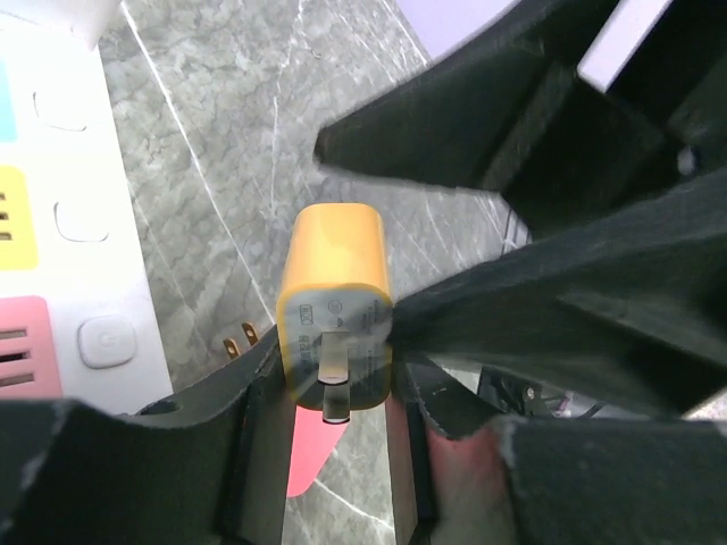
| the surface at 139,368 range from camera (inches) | 6 |
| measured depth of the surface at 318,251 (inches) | 4 |
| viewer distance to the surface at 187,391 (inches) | 3 |
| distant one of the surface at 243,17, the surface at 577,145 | surface at 243,17 |
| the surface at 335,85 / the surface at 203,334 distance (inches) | 10 |
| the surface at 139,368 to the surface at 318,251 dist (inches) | 3 |
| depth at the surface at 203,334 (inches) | 8 |
